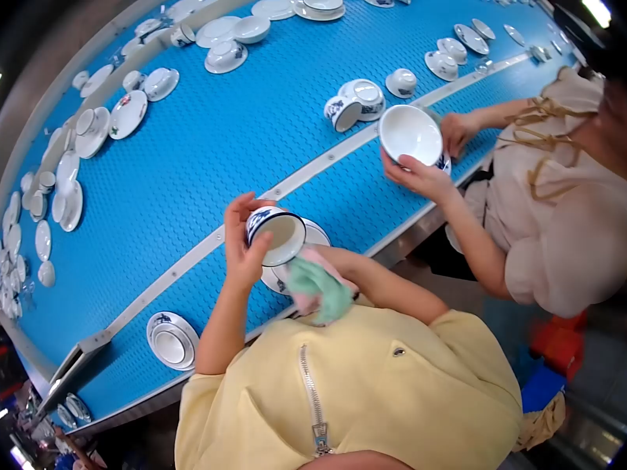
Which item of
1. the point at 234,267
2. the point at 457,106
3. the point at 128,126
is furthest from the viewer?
the point at 457,106

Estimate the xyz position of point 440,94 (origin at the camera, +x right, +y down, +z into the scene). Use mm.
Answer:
(346, -384, 515)

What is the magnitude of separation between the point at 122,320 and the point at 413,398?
688 millimetres

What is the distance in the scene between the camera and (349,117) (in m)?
0.470

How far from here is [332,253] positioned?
33.3 cm

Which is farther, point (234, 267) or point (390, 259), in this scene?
point (390, 259)

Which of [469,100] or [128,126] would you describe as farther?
[469,100]

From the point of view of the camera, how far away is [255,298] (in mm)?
488

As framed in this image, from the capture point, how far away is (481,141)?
1.716ft

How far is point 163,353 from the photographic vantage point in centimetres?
41.9

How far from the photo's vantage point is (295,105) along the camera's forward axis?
1.634 feet

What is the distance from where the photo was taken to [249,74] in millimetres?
492

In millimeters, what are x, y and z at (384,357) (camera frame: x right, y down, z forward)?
(70, 121, 210)

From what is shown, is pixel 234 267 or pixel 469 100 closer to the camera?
pixel 234 267

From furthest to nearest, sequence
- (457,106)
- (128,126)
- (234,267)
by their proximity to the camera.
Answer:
1. (457,106)
2. (128,126)
3. (234,267)

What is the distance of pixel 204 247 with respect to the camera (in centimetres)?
48.4

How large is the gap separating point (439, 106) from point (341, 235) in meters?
0.440

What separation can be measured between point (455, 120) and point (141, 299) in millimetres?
856

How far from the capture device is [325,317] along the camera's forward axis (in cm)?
31.0

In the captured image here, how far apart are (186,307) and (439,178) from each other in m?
0.563

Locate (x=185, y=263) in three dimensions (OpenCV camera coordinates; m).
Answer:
(-0.283, 0.062, 0.483)

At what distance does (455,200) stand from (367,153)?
0.786 ft

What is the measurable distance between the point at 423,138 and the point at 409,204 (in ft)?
0.592
